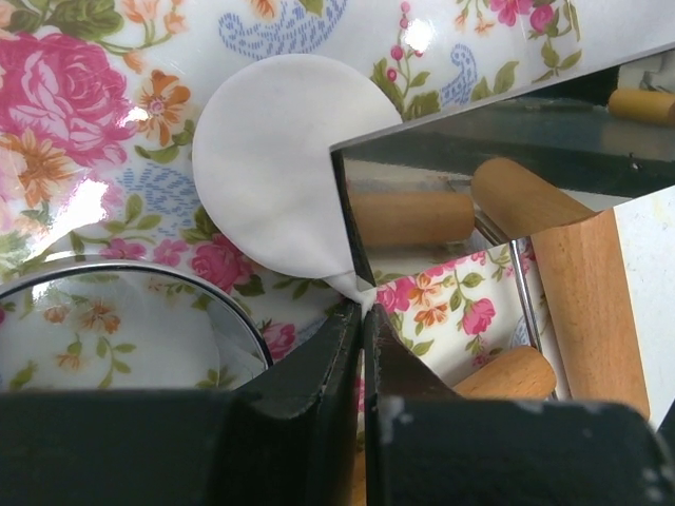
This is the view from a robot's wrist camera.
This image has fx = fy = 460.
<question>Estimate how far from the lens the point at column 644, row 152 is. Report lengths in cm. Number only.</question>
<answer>12.1</answer>
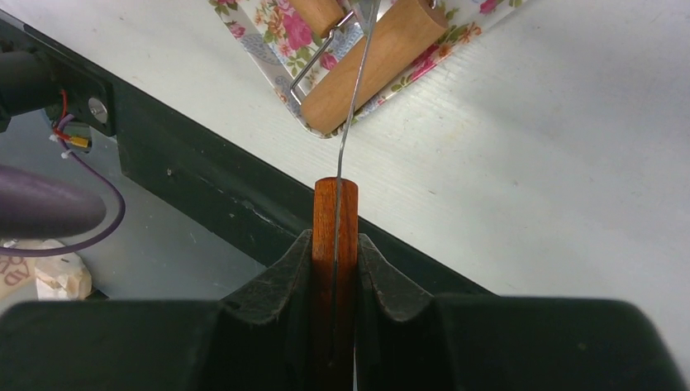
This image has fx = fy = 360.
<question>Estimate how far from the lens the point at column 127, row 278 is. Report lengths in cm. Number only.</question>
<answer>62.0</answer>
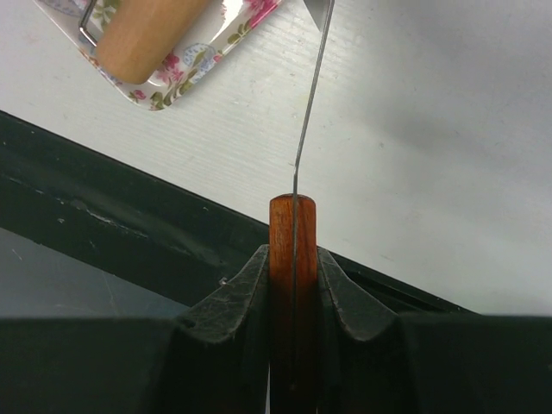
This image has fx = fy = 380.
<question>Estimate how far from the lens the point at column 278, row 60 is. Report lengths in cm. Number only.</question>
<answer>21.1</answer>
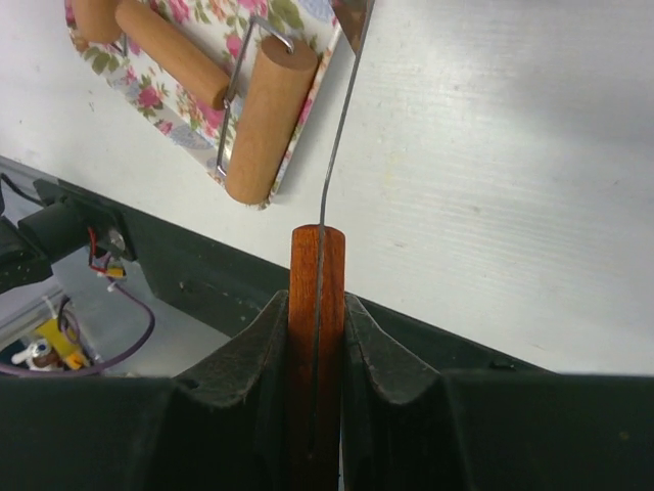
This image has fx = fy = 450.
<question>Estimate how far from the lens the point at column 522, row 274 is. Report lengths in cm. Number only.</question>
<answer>23.3</answer>
